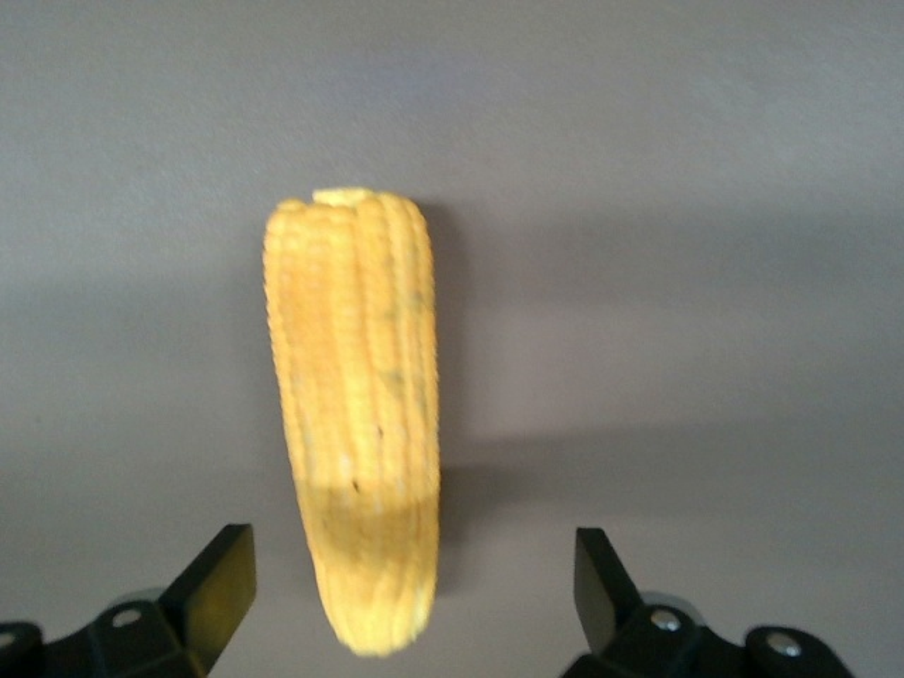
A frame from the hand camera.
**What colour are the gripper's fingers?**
The gripper's fingers are black.

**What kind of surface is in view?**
A plain grey surface.

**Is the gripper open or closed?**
It is open.

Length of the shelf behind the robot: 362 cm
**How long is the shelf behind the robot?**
362 cm

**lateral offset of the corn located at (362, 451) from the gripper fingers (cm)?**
Left by 1.6cm.

